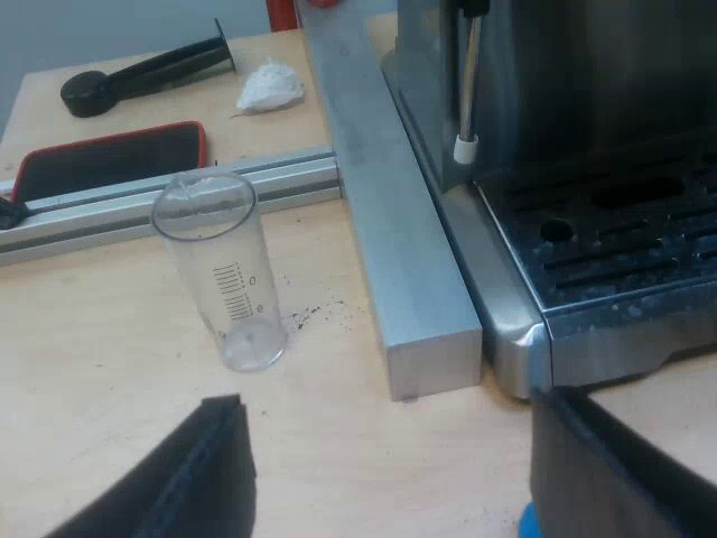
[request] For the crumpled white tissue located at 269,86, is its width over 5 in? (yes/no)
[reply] No.
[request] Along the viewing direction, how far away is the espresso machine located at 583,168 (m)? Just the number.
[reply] 0.416
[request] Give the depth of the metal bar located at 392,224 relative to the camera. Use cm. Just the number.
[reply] 40.2
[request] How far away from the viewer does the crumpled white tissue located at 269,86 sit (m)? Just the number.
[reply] 0.590
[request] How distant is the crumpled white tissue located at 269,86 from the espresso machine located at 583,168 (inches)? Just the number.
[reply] 11.6
